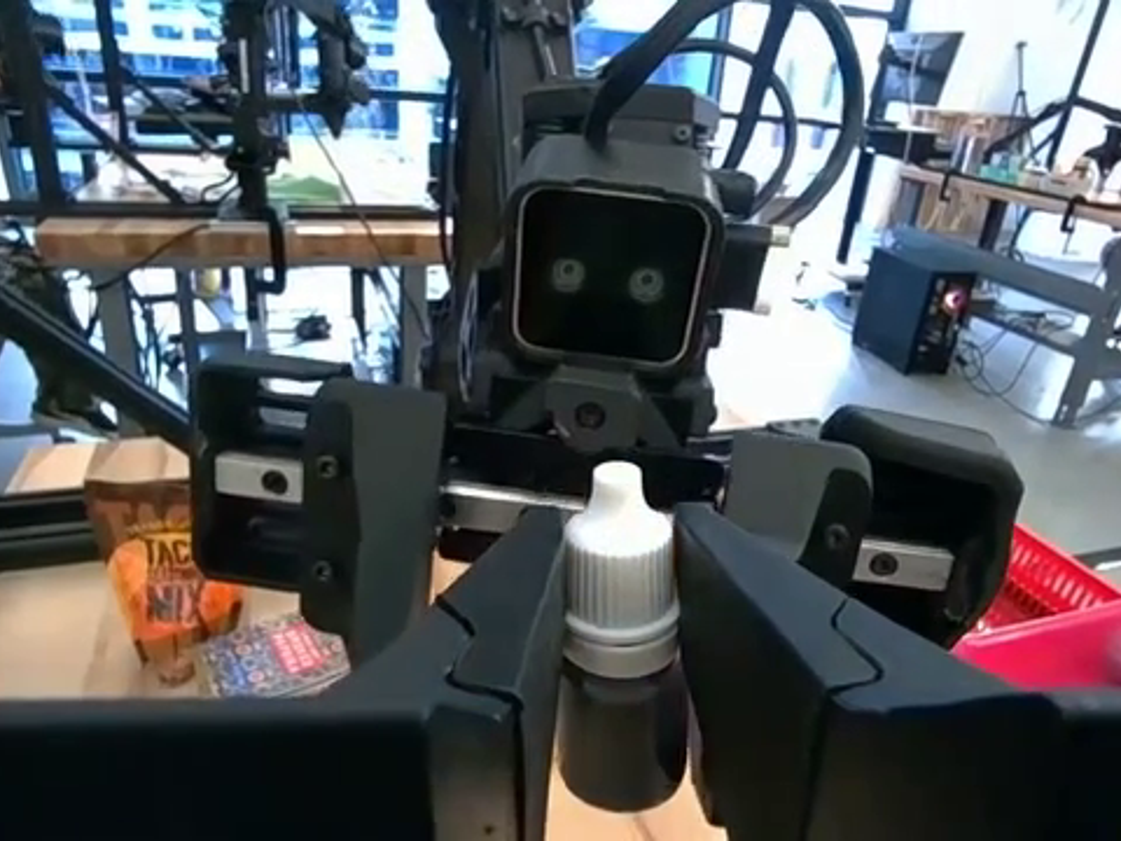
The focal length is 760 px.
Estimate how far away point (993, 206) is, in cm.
356.1
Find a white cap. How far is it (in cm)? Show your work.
Location: (620, 533)
Opposite edges: (618, 463), (623, 678)
Apparent size = √((623 - 618)² + (678 - 463)²) = 215 px
Real size ≈ 2.7 cm
Distance = focal length × real size / apparent size = 760 × 2.7 / 215 = 9.5 cm
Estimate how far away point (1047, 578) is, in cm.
55.3
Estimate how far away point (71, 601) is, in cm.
49.7
